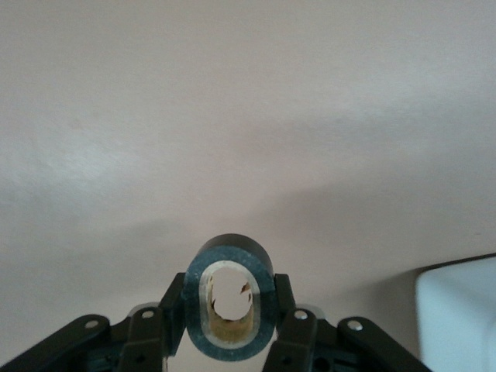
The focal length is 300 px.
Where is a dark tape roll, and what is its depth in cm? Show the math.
Pixel: (229, 249)
Edge pixels: (185, 304), (276, 291)
Apparent size = √((276 − 185)² + (304 − 291)²) = 92 px
Real size ≈ 4.3 cm
Depth = focal length × real size ÷ apparent size = 300 × 4.3 ÷ 92 = 14.0 cm
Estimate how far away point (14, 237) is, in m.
0.271
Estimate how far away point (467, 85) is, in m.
0.281
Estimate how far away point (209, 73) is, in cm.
26.3
